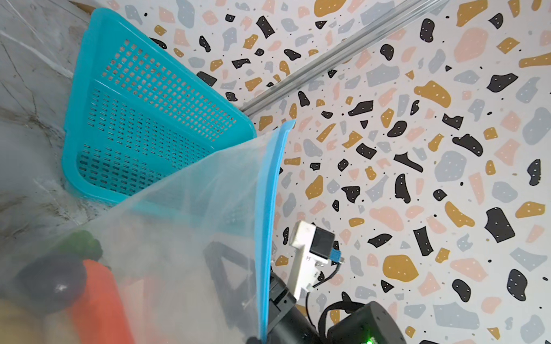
Tell me which of the zipper located at (x=270, y=217) and the spot at (x=516, y=304) is more distant from the lens. Reply in plain English.
Farther: the spot at (x=516, y=304)

Tell me which of the spot at (x=409, y=208) and the spot at (x=124, y=145) is more distant from the lens. Reply in plain English.
Farther: the spot at (x=409, y=208)

Tell me which of the spot at (x=37, y=205) and the spot at (x=414, y=330) is more distant from the lens. Reply in plain English.
Farther: the spot at (x=414, y=330)

From where this photo was taken, how far away is the spot at (x=392, y=289)? Reply in plain English.
I'd estimate 58.4 cm.

Depth of the spot at (x=432, y=151) from the viewer? Reply in plain English.
Maybe 60.4 cm.

